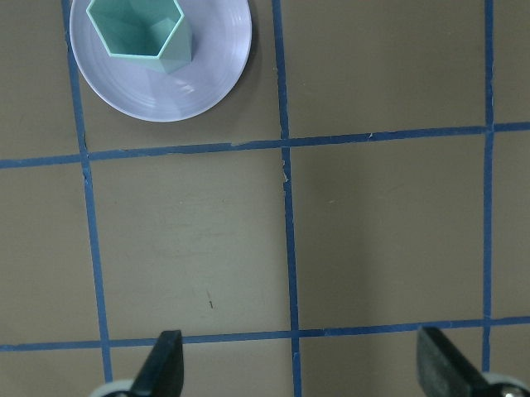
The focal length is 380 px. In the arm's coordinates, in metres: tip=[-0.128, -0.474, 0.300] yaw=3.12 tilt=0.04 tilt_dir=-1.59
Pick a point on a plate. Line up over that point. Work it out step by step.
Plate: at (150, 95)
Going straight down, the gripper lands at: (279, 228)
Gap right in the picture ≈ -0.148 m
Gap up in the picture ≈ 0.161 m
Picture right, in the arm's axes = (cos(yaw), sin(yaw)) = (cos(3.12), sin(3.12)) = (-1.000, 0.022)
Picture up, in the arm's axes = (-sin(yaw), cos(yaw)) = (-0.022, -1.000)
Move = gap right * picture right + gap up * picture up = -0.148 * (-1.000, 0.022) + 0.161 * (-0.022, -1.000) = (0.144, -0.164) m
Target = tip + move = (-0.128, -0.474) + (0.144, -0.164) = (0.016, -0.638) m
Distance to move = sqrt(0.144^2 + (-0.164)^2) = 0.218 m
Lined up already (within 0.02 m)? 0.218 >= 0.02, so no
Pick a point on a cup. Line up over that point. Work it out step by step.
Cup: at (146, 33)
Going straight down, the gripper lands at: (279, 228)
Gap right in the picture ≈ -0.149 m
Gap up in the picture ≈ 0.231 m
Picture right, in the arm's axes = (cos(yaw), sin(yaw)) = (cos(3.12), sin(3.12)) = (-1.000, 0.022)
Picture up, in the arm's axes = (-sin(yaw), cos(yaw)) = (-0.022, -1.000)
Move = gap right * picture right + gap up * picture up = -0.149 * (-1.000, 0.022) + 0.231 * (-0.022, -1.000) = (0.144, -0.234) m
Target = tip + move = (-0.128, -0.474) + (0.144, -0.234) = (0.016, -0.708) m
Distance to move = sqrt(0.144^2 + (-0.234)^2) = 0.275 m
Lined up already (within 0.02 m)? 0.275 >= 0.02, so no
